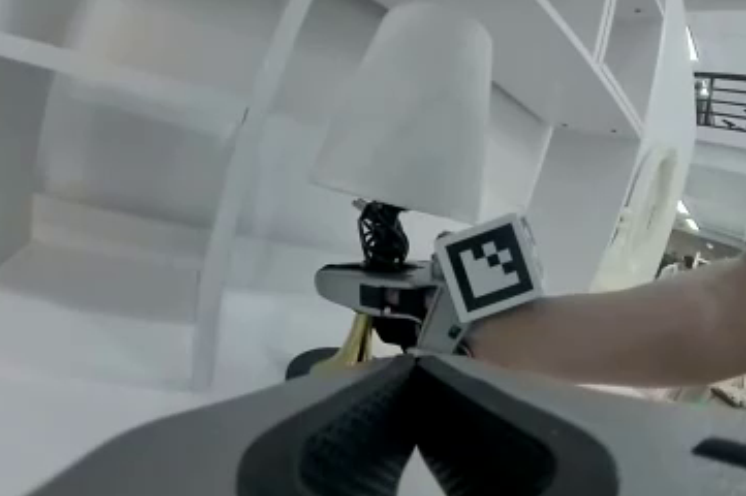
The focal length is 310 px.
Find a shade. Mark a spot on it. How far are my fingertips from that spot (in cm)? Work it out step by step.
Where the fingertips would meet: pixel (440, 354), depth ~ 11.0 cm
Shade: pixel (406, 137), depth ~ 21.8 cm
Forward = object depth - fingertip depth = 21.8 - 11.0 = 10.8 cm
Right of the fingertips ~ -1.7 cm
Down from the fingertips ~ -10.6 cm
Straight-line distance = sqrt(forward**2 + right**2 + down**2) = sqrt(10.8**2 + (-1.7)**2 + (-10.6)**2) = 15.2 cm
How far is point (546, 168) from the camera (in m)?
0.79
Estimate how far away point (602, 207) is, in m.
0.66
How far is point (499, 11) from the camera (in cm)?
37.9
